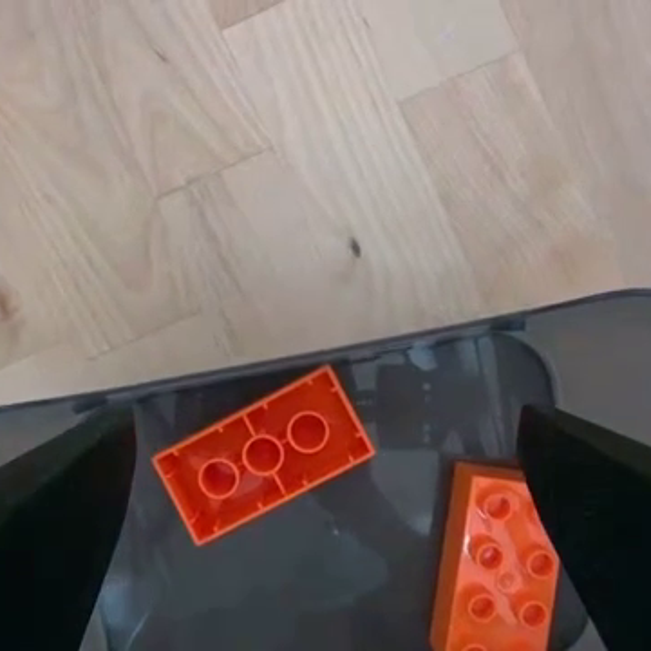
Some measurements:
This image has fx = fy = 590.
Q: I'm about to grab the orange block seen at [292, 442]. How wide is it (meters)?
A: 0.031 meters
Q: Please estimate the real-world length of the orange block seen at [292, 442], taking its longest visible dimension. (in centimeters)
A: 6.1 centimeters
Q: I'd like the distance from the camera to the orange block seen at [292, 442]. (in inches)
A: 6.9 inches
